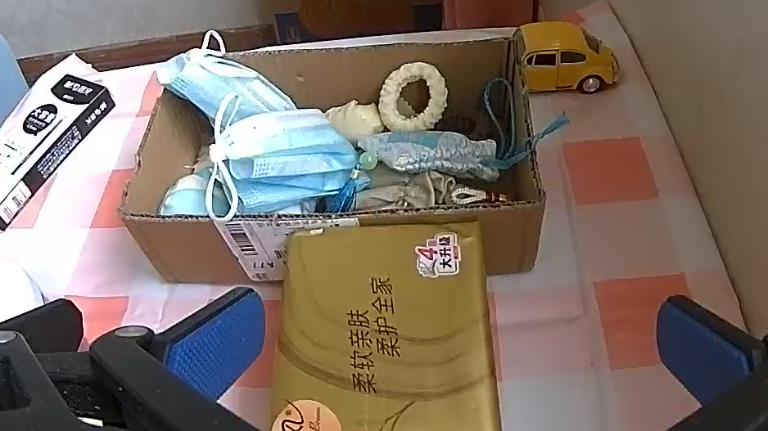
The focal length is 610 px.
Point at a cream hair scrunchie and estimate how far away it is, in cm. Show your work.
Location: (408, 73)
Endpoints: (380, 96), (447, 96)
Size in the image = 447 - 380 = 67 px
Physical size ≈ 4.2 cm
Depth = focal length × physical size / size in the image = 610 × 4.2 / 67 = 38.2 cm
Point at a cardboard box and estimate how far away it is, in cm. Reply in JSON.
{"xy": [186, 246], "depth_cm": 30.3}
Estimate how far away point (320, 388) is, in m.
0.229
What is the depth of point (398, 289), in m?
0.263
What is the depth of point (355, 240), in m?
0.282
